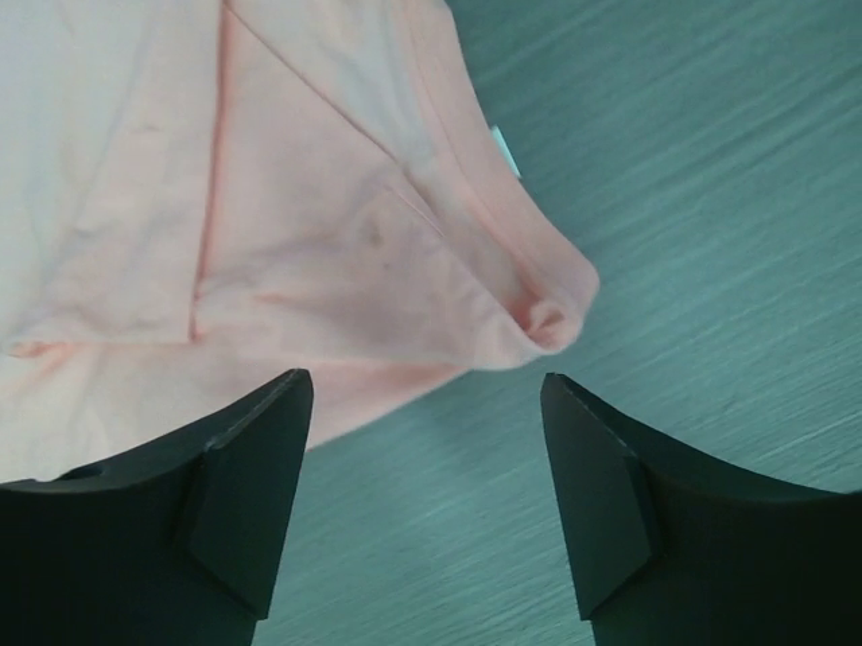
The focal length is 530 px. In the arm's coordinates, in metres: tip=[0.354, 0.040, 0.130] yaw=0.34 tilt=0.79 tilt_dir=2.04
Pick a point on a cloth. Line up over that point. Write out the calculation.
Cloth: at (252, 189)
Going straight down, the gripper lands at: (455, 338)
Offset right in the picture ~ -0.101 m
Offset up in the picture ~ 0.073 m
Picture right, in the arm's axes = (cos(yaw), sin(yaw)) = (cos(0.34), sin(0.34)) = (0.943, 0.333)
Picture up, in the arm's axes = (-sin(yaw), cos(yaw)) = (-0.333, 0.943)
Move = offset right * picture right + offset up * picture up = -0.101 * (0.943, 0.333) + 0.073 * (-0.333, 0.943) = (-0.120, 0.035) m
New position = tip + move = (0.354, 0.040) + (-0.120, 0.035) = (0.234, 0.075) m
Length of the move = sqrt((-0.120)**2 + 0.035**2) = 0.125 m
Lined up to begin with (within 0.02 m)? 0.125 >= 0.02, so no
